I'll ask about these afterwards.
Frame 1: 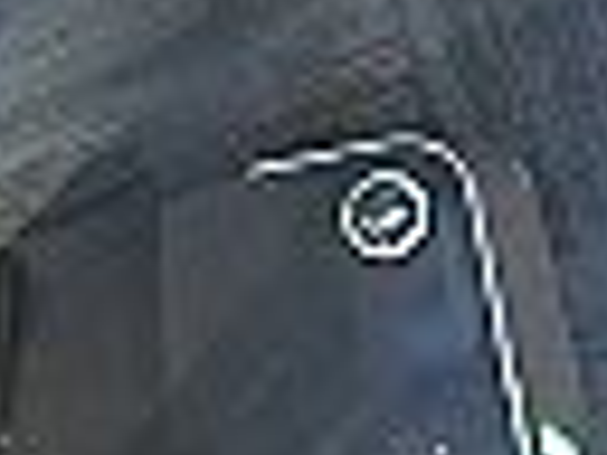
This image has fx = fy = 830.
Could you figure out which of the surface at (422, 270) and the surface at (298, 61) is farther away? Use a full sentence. Comparing how far the surface at (422, 270) and the surface at (298, 61) are from the camera, the farther is the surface at (298, 61).
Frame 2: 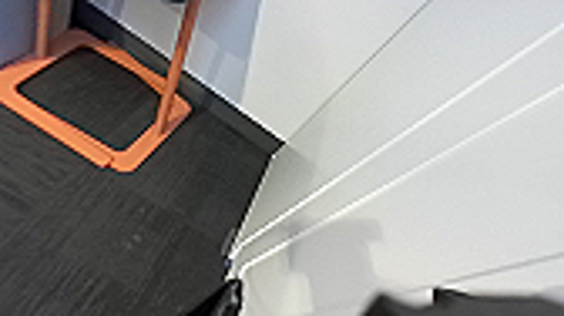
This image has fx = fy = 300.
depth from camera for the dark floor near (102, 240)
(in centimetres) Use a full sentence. As far as I can tell, the dark floor near (102, 240) is 84.0 cm from the camera.
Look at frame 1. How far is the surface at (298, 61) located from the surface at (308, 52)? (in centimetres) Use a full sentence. The estimated distance from the surface at (308, 52) to the surface at (298, 61) is 1.4 cm.
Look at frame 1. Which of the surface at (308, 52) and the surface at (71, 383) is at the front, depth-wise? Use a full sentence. Looking at the surface at (308, 52) and the surface at (71, 383), the camera sits closer to the surface at (71, 383).
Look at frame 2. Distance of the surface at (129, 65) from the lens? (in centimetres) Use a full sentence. Looking through the camera, the surface at (129, 65) is about 122.4 cm away.
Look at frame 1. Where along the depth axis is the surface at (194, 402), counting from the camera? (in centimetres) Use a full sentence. Measured from the camera, the surface at (194, 402) is 56.7 cm away.
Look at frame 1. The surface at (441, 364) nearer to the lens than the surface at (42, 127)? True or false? True
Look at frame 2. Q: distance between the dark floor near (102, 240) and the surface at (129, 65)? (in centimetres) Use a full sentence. The distance from the dark floor near (102, 240) to the surface at (129, 65) is 73.7 cm.
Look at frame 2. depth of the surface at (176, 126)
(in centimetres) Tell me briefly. The surface at (176, 126) is at a depth of 118.4 cm.
